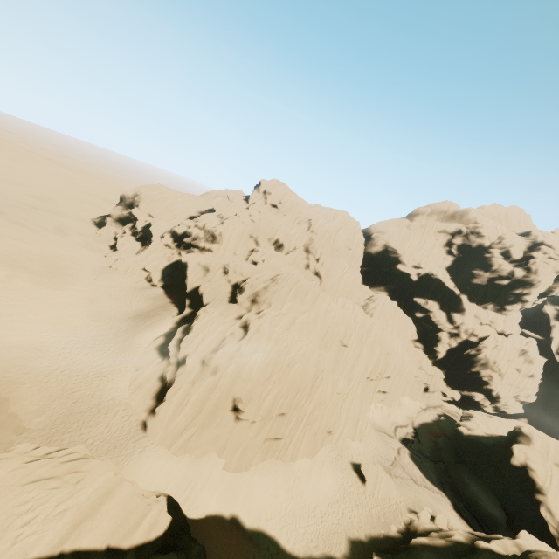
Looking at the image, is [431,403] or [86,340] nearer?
[86,340]

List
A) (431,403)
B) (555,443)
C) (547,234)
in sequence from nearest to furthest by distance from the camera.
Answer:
1. (555,443)
2. (431,403)
3. (547,234)

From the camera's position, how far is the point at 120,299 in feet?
133

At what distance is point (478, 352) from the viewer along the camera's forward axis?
5381 centimetres

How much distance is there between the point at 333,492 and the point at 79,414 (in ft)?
81.1

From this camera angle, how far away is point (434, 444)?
42.1m

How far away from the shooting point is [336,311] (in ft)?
135

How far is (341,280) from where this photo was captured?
171 ft

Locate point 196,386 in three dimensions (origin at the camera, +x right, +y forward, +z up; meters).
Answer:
(-7.49, 25.11, -9.61)

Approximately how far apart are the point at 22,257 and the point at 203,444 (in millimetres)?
33869

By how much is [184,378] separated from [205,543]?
1184cm

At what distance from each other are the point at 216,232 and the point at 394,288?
4331cm

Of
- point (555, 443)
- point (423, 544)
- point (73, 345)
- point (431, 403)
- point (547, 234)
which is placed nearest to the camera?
point (423, 544)

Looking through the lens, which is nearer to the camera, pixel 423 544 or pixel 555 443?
pixel 423 544

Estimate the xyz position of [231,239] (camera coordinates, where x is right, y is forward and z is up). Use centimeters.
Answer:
(-858, 5041, 717)

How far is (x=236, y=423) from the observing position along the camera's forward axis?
25.5m

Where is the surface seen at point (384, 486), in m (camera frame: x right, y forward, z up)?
(11.48, 30.48, -22.63)

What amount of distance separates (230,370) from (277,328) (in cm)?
709

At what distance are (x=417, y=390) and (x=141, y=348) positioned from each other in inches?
1958

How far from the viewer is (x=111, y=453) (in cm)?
2058

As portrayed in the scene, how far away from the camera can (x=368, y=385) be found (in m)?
45.2

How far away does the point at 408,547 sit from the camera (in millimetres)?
22797

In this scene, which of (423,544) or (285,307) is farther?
(285,307)
